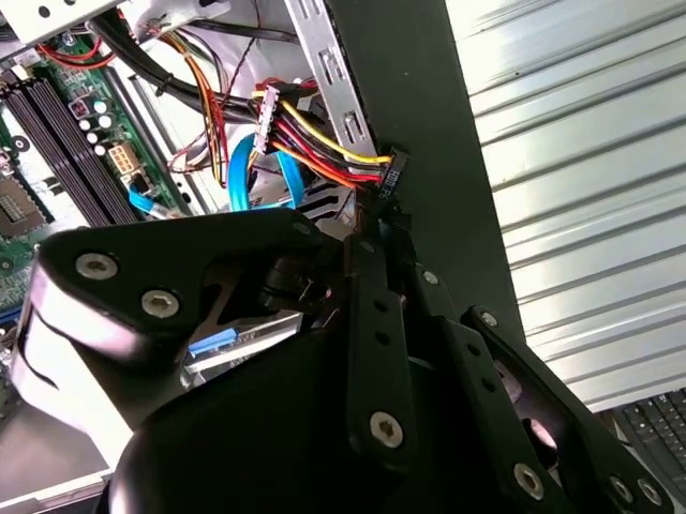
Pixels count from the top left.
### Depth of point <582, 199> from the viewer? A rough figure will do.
14 inches

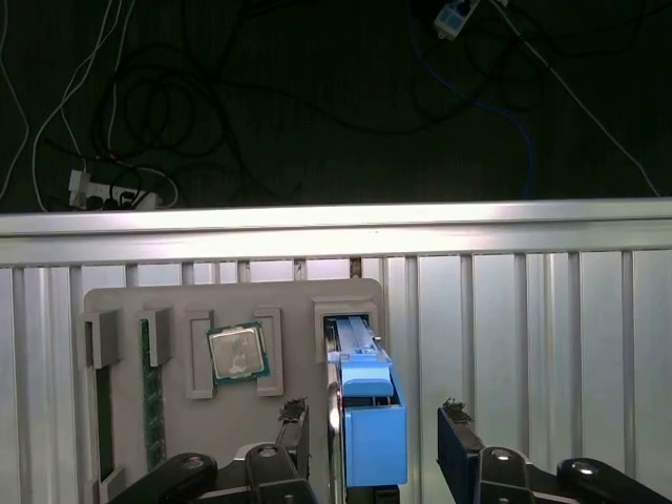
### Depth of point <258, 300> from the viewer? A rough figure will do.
11 inches

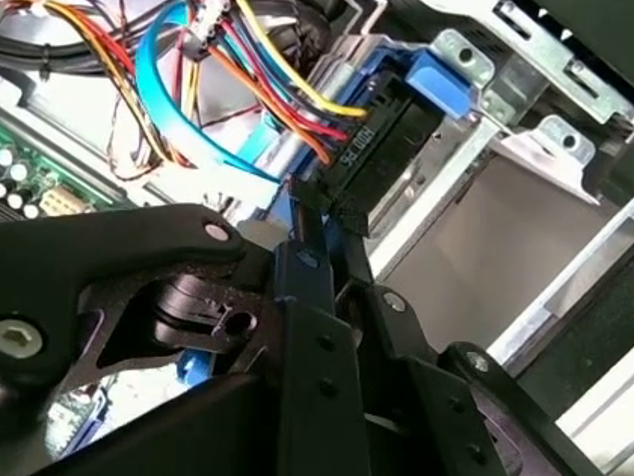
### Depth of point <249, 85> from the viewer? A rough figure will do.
6 inches

